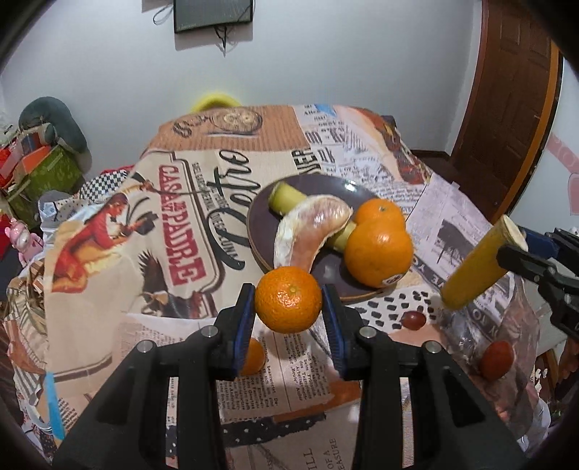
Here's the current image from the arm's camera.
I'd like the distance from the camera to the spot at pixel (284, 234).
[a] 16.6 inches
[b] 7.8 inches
b
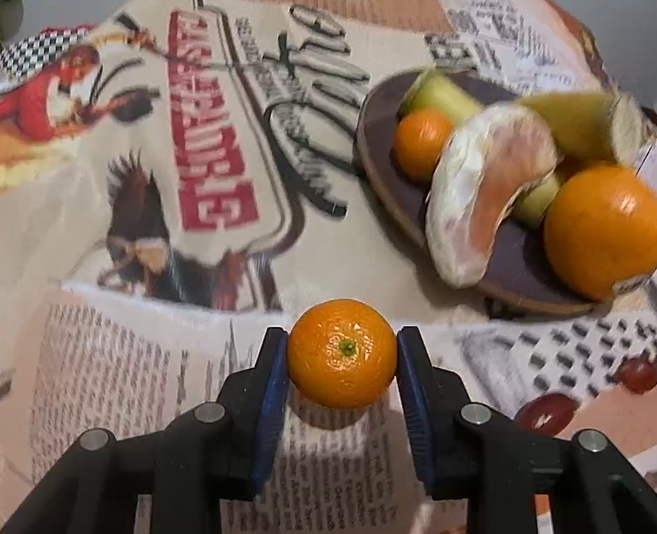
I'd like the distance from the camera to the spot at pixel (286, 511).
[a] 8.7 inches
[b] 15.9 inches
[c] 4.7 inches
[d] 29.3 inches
c
